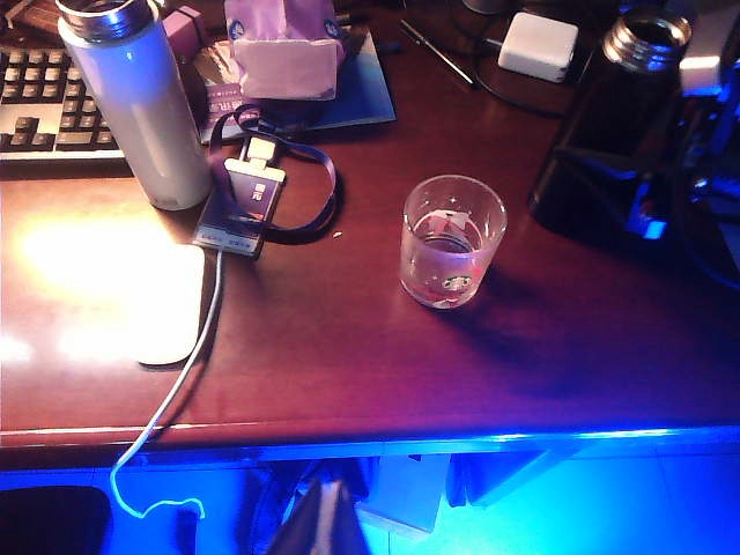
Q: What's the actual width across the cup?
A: about 7.5 cm
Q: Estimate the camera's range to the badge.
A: about 50.6 cm
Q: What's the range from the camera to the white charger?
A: about 60.7 cm
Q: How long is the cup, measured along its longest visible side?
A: about 11.3 cm
